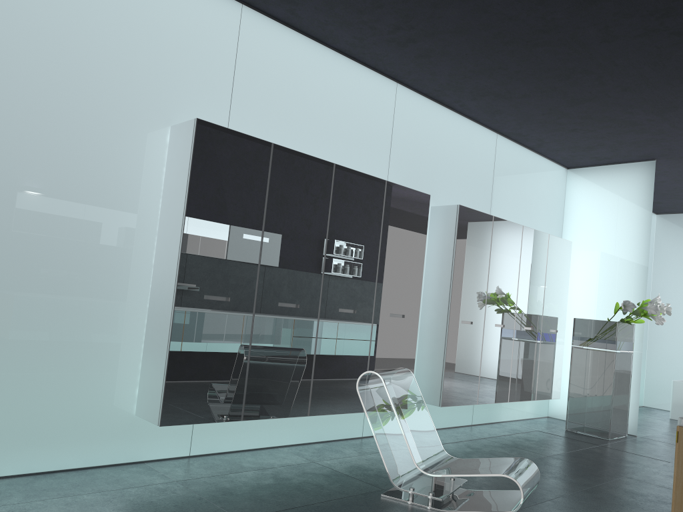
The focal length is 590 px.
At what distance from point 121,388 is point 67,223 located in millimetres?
1254

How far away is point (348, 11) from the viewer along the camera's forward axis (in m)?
4.95

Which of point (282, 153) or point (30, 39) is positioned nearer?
point (30, 39)

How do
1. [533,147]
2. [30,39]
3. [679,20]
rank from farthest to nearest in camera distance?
[533,147] → [679,20] → [30,39]

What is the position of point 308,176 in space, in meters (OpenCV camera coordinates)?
(-0.28, -0.78, 5.01)

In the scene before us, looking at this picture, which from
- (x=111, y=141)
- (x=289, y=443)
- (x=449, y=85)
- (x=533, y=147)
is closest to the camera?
(x=111, y=141)

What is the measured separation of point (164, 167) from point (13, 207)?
1.11 m

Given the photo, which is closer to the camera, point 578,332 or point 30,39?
point 30,39

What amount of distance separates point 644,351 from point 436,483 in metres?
8.74

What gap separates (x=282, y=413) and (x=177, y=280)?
57.8 inches

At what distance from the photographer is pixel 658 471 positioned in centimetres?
595

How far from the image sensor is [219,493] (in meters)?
3.94

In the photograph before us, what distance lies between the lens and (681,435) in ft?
6.02

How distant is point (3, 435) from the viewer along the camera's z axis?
3817 millimetres

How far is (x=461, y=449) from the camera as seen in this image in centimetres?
604

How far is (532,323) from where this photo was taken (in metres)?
7.66

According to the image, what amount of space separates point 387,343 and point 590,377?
3.45 meters

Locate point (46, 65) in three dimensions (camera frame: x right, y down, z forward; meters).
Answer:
(-1.97, -1.36, 3.94)

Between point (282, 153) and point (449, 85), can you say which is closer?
point (282, 153)

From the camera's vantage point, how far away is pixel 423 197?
607 cm

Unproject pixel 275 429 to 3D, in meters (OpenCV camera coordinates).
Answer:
(-0.60, 1.44, 5.33)

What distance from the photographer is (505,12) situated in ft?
15.5

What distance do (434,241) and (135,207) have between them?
3466mm
